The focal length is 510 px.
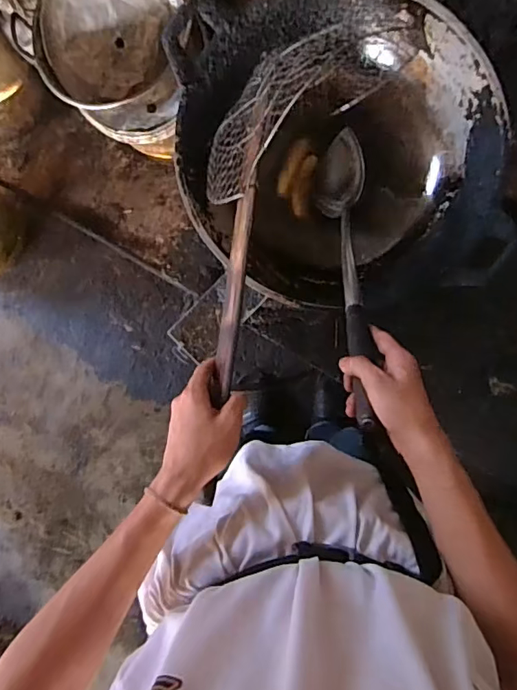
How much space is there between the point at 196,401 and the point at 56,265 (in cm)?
132.6

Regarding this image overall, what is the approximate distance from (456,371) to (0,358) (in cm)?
141.2

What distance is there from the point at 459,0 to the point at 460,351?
621 mm

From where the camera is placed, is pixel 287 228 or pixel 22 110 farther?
pixel 22 110

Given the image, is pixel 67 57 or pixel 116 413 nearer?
pixel 67 57

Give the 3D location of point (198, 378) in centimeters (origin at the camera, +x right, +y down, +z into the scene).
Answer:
(-6.2, 3.5, 52.4)

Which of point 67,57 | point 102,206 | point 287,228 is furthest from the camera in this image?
point 102,206

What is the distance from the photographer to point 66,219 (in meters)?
1.619

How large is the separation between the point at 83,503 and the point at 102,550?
138.6 cm

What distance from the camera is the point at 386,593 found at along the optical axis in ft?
1.174

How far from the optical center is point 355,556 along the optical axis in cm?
43.2

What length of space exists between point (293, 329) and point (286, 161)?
0.330 m

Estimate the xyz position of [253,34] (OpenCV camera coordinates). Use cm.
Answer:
(-0.7, -43.9, 73.5)

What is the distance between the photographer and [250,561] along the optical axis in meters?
0.459

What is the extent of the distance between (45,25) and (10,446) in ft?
4.102

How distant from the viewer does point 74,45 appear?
1.122 metres

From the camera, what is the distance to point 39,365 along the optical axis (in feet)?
5.482

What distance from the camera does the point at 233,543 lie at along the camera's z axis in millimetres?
468

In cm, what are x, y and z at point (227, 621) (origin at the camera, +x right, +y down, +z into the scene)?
(-2.1, 18.9, 34.0)

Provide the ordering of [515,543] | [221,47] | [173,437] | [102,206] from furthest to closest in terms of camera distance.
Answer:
[515,543]
[102,206]
[221,47]
[173,437]

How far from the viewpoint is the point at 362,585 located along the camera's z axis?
0.375 m

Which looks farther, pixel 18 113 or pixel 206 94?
pixel 18 113

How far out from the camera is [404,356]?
0.514 m
